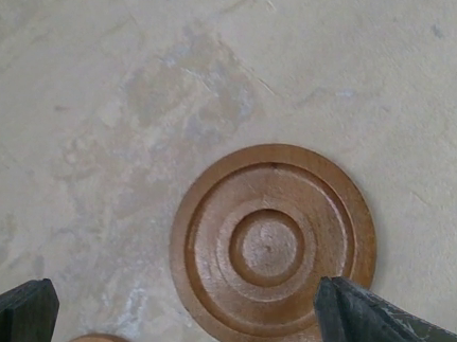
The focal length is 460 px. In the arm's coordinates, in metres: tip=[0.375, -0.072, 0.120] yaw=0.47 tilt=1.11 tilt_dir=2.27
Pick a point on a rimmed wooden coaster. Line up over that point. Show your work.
Rimmed wooden coaster: at (271, 230)
Where the gripper would land: (272, 300)
Offset right in the picture: about 0.000 m
Offset up in the picture: about 0.037 m
Picture right, in the arm's axes = (cos(yaw), sin(yaw)) = (cos(0.47), sin(0.47)) = (0.892, 0.453)
Picture up, in the arm's axes = (-sin(yaw), cos(yaw)) = (-0.453, 0.892)
Move = offset right * picture right + offset up * picture up = 0.000 * (0.892, 0.453) + 0.037 * (-0.453, 0.892) = (-0.017, 0.033) m
New position = tip + move = (0.375, -0.072) + (-0.017, 0.033) = (0.358, -0.039) m
Length of the move = sqrt((-0.017)^2 + 0.033^2) = 0.037 m
Lined up before the move (within 0.02 m)? 0.037 >= 0.02, so no
